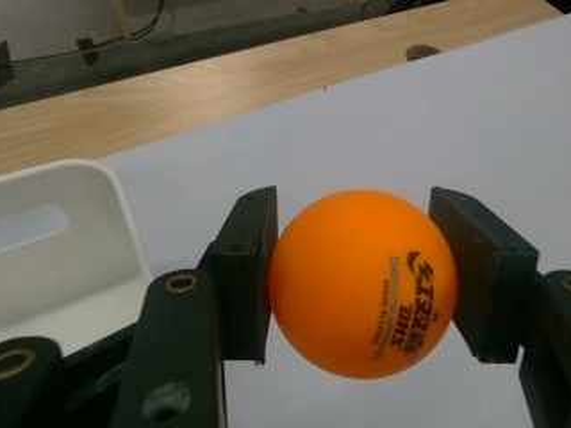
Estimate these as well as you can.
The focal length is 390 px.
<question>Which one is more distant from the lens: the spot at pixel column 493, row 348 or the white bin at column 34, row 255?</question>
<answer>white bin at column 34, row 255</answer>
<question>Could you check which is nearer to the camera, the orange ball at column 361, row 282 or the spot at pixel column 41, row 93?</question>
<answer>orange ball at column 361, row 282</answer>
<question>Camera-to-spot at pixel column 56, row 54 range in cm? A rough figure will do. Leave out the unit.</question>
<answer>138</answer>
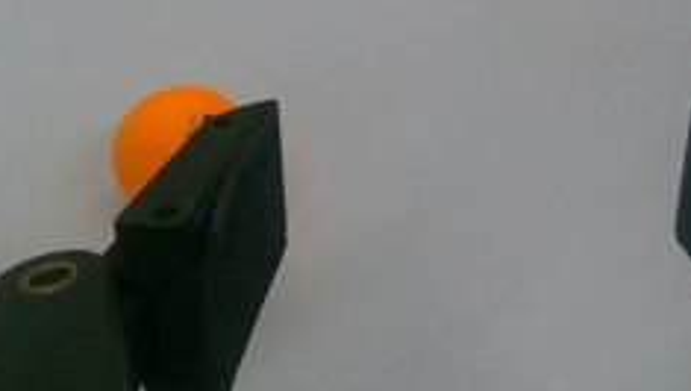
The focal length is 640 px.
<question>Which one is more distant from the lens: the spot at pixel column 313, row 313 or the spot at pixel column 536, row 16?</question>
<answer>spot at pixel column 536, row 16</answer>
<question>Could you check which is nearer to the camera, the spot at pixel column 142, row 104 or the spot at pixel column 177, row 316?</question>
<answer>spot at pixel column 177, row 316</answer>
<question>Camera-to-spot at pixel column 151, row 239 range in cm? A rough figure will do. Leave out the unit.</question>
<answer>7</answer>
